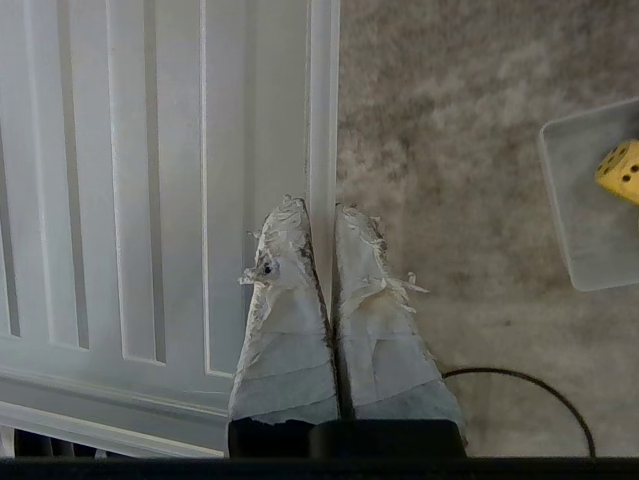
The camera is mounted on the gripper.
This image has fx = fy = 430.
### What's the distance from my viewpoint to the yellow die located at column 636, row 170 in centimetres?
around 45.6 centimeters

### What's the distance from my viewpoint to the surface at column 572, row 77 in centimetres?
around 49.7 centimeters

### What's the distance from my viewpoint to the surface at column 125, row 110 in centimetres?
around 17.9 centimeters

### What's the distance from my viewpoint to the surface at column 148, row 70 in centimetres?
around 17.4 centimeters

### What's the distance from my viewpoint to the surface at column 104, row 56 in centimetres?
around 17.0 centimeters

